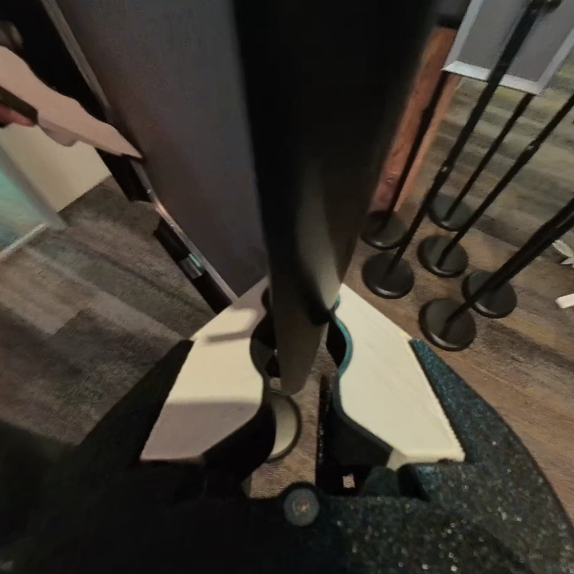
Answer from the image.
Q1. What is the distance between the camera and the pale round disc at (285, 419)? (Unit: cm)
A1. about 105.0 centimetres

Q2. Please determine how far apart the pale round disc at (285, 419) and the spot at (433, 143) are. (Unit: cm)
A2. about 192.3 centimetres

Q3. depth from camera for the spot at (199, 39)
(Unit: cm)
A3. about 9.2 centimetres

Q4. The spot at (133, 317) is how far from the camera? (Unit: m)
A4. about 1.295 metres

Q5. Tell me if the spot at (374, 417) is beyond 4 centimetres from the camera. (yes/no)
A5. yes

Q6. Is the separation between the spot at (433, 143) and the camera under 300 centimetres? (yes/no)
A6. yes

